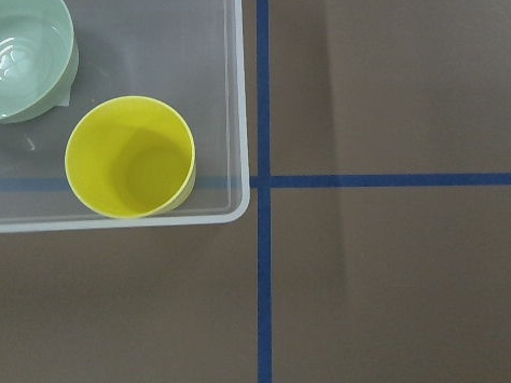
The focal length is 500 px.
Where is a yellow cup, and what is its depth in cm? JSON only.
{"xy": [132, 148], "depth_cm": 39.2}
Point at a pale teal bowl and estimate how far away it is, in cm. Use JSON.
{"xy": [16, 49], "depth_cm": 41.8}
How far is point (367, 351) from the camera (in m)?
0.378
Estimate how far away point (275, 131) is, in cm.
41.5
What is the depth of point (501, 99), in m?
0.407
